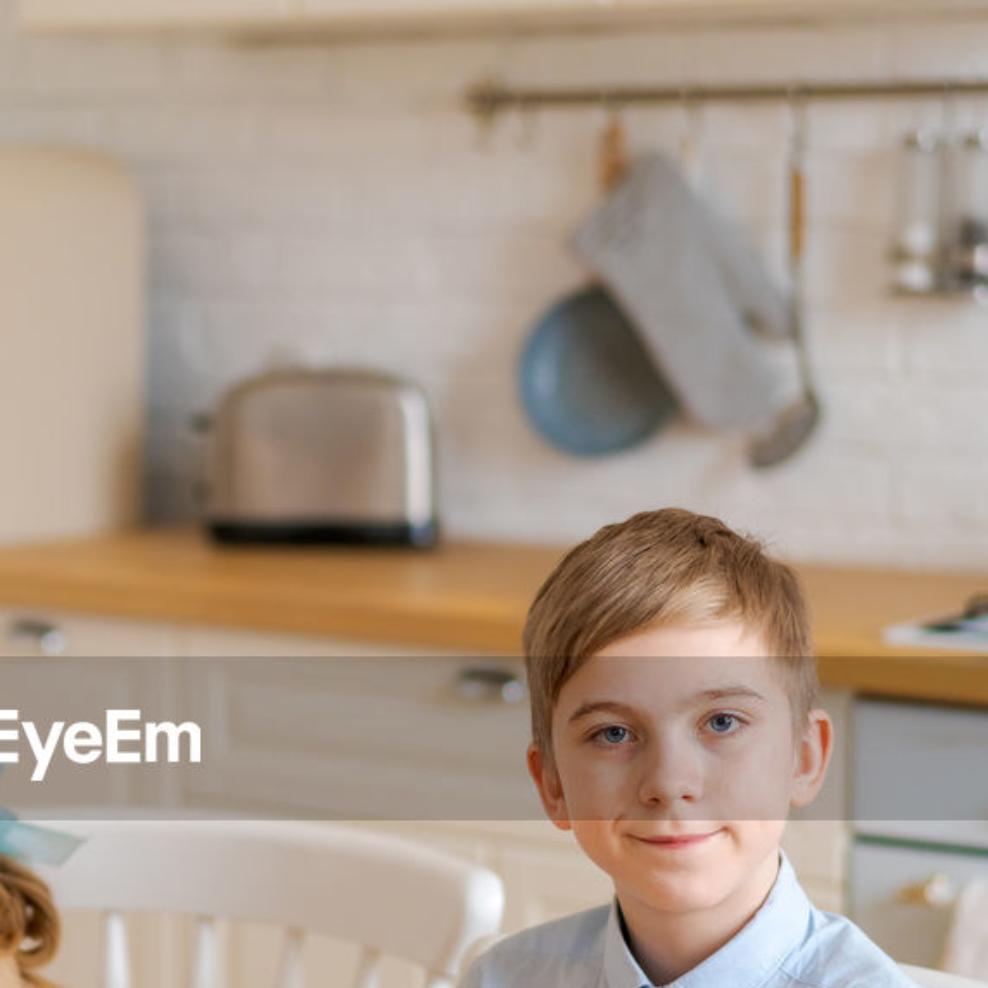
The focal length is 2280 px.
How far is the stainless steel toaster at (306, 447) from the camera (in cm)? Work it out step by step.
Edge pixels: (203, 461), (434, 461)
True size ≈ 28.6 cm
Size in the image = 434 - 203 = 231 px
Depth = focal length * true size / size in the image = 2280 * 28.6 / 231 = 282.3 cm
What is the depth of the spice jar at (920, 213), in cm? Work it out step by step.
Edge pixels: (917, 131), (915, 295)
True size ≈ 18.6 cm
Size in the image = sqrt((917 - 915)^2 + (295 - 131)^2) = 164 px
Depth = focal length * true size / size in the image = 2280 * 18.6 / 164 = 258.6 cm
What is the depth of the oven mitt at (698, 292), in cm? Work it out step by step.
Edge pixels: (615, 184), (780, 412)
True size ≈ 33.5 cm
Size in the image = sqrt((780 - 615)^2 + (412 - 184)^2) = 281 px
Depth = focal length * true size / size in the image = 2280 * 33.5 / 281 = 271.8 cm
